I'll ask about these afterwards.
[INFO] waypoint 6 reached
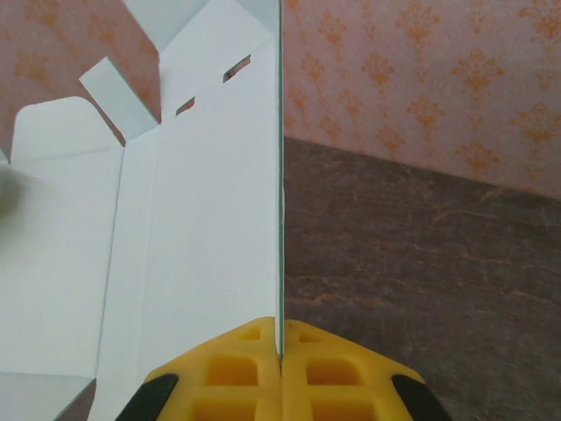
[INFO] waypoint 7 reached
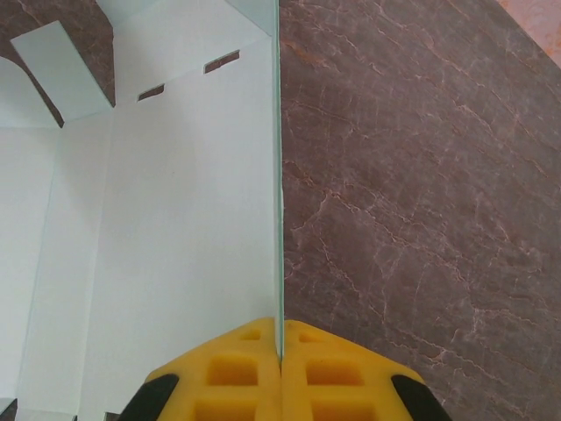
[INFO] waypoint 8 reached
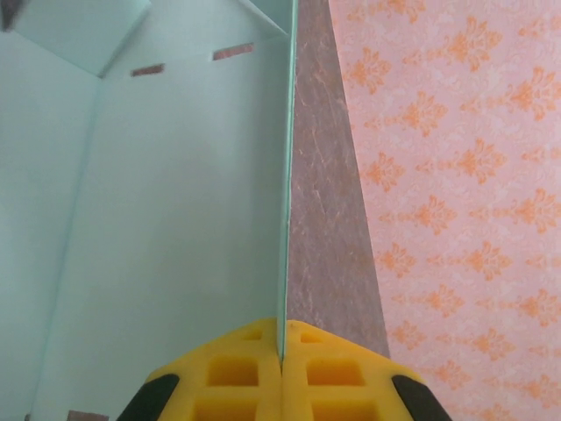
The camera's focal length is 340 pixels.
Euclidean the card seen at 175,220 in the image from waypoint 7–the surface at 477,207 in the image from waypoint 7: 25.5 cm
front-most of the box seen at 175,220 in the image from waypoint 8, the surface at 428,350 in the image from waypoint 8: The box seen at 175,220 in the image from waypoint 8
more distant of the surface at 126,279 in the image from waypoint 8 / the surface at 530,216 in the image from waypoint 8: The surface at 530,216 in the image from waypoint 8
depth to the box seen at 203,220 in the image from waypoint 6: 15.2 cm
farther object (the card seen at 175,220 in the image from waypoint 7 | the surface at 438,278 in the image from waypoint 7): The surface at 438,278 in the image from waypoint 7
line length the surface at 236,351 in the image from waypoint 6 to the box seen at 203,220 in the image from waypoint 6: 8.8 cm
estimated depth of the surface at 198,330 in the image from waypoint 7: 12.7 cm
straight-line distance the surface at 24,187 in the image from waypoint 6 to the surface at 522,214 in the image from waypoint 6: 52.1 cm
